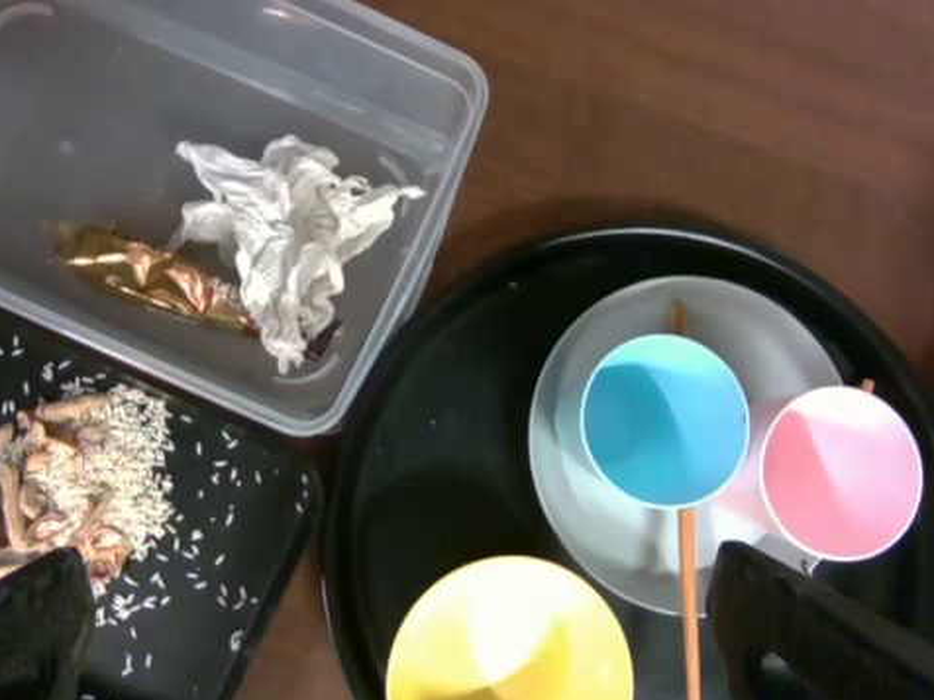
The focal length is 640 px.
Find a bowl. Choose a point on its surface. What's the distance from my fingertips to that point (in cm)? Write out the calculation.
Where the fingertips would meet: pixel (400, 580), depth ≈ 9.5 cm
Bowl: pixel (505, 638), depth ≈ 34.8 cm
Ahead = object depth − fingertip depth = 34.8 − 9.5 = 25.3 cm
Right of the fingertips ≈ 5.5 cm
Down from the fingertips ≈ 12.1 cm
Total distance = √(ahead² + right² + down²) = √(25.3² + 5.5² + 12.1²) = 28.6 cm
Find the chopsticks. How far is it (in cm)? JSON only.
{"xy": [687, 569], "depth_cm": 34.5}
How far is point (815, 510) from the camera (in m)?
0.295
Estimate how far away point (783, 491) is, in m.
0.294
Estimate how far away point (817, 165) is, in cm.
40.3
